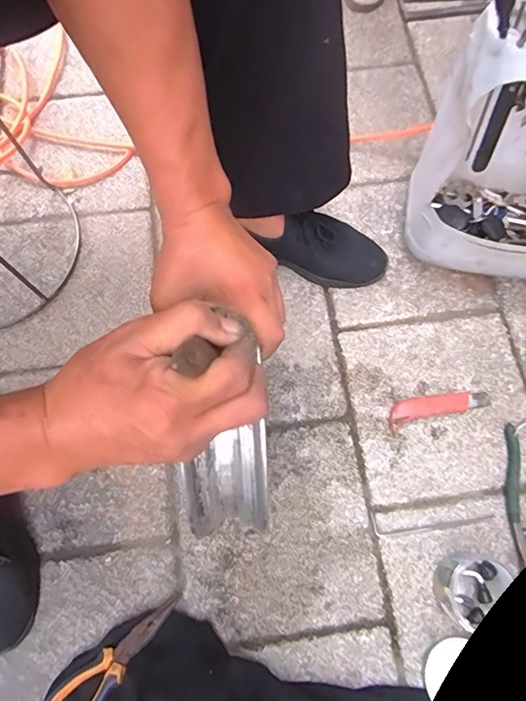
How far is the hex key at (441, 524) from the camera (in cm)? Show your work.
Edge pixels: (374, 522), (492, 519)
True size parallel to the image plane: about 15.0 cm
Size in the image = sqrt((492 - 374)^2 + (522 - 519)^2) = 118 px
Focal length: about 460 px
Distance = focal length * true size / size in the image = 460 * 15.0 / 118 = 58.5 cm
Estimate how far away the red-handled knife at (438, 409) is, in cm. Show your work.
Edge pixels: (388, 422), (486, 394)
True size parallel to the image plane: about 13.9 cm
Size in the image = sqrt((486 - 388)^2 + (422 - 394)^2) = 102 px
Distance = focal length * true size / size in the image = 460 * 13.9 / 102 = 62.7 cm
